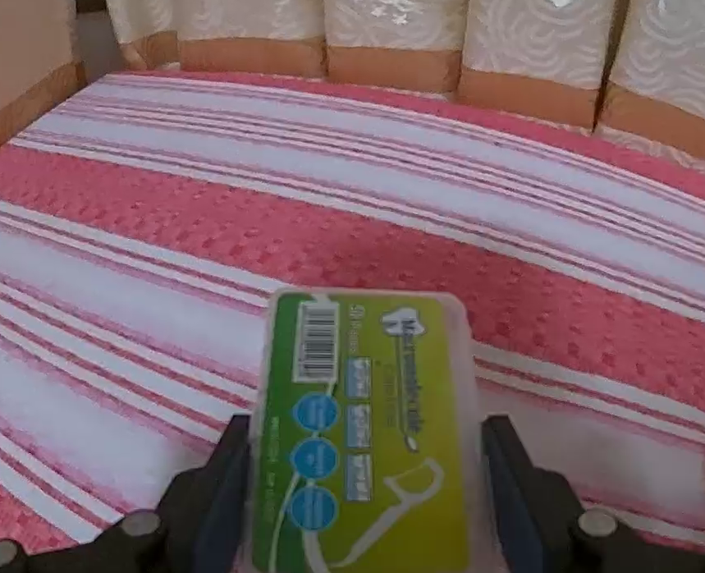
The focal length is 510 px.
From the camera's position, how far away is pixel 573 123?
30.2 cm

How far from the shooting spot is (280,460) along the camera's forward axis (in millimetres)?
99

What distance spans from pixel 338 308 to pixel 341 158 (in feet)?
0.514

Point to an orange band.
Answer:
[395,69]

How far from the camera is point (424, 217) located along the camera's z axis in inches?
8.95

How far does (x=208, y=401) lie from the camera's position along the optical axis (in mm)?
155

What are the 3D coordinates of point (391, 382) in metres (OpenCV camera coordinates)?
(0.009, 0.022, 0.112)

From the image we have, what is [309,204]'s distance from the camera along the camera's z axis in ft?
0.762

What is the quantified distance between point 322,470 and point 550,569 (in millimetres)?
49

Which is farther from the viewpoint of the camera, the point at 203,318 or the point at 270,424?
the point at 203,318

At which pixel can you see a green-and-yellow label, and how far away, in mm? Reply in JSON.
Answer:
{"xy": [366, 437], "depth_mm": 103}

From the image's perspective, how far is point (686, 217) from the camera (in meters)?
0.241

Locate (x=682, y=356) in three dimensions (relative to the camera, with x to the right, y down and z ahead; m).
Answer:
(0.134, 0.028, 0.171)

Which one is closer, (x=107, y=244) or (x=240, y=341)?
(x=240, y=341)

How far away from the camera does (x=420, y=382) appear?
11.2 cm

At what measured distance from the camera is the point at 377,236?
0.708ft

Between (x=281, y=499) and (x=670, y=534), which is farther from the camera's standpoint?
(x=670, y=534)

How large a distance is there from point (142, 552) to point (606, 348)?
16.9cm

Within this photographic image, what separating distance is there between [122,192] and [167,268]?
0.072 meters
